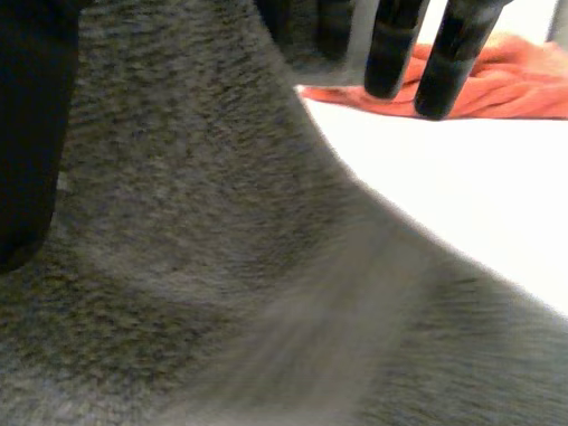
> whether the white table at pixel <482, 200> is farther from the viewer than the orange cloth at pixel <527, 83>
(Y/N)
N
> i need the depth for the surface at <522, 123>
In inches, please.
About 17.8 inches from the camera.
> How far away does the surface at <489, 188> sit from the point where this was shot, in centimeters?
Around 30.0 centimeters.
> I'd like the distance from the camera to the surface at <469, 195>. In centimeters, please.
Approximately 29.1 centimeters.
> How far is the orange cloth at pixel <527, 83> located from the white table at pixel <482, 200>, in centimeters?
Roughly 26.1 centimeters in a straight line.
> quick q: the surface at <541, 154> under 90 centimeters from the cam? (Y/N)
Y
